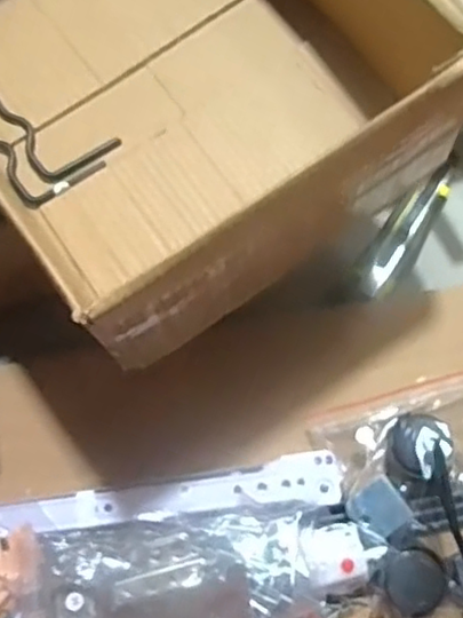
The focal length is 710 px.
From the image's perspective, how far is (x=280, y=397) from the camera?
0.520 meters

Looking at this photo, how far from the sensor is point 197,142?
18.82 inches

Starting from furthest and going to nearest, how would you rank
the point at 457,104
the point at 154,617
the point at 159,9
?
1. the point at 159,9
2. the point at 154,617
3. the point at 457,104

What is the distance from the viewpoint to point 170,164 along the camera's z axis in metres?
0.475

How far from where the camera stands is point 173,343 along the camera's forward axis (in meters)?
0.420

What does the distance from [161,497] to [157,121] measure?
252 millimetres

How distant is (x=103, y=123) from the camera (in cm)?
48.4

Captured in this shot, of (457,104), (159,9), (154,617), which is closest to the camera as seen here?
(457,104)

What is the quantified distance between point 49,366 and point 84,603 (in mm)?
164

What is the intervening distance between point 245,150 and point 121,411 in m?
0.205

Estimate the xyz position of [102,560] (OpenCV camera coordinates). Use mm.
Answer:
(-80, 158, 467)

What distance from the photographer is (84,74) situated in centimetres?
49.5

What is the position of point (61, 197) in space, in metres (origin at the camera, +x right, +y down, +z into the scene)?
(-0.108, -0.073, 0.471)

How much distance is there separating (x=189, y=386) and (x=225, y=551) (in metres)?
0.122

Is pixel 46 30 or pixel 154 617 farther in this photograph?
pixel 46 30

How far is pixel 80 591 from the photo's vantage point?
1.491ft

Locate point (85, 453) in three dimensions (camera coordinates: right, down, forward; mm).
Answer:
(-101, 101, 518)

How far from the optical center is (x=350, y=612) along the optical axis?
1.556ft

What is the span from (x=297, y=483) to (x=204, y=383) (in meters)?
0.101

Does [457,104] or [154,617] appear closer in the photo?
[457,104]

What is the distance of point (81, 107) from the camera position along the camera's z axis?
489mm

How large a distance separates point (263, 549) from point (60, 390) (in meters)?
0.184

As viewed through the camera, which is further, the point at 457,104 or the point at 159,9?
the point at 159,9
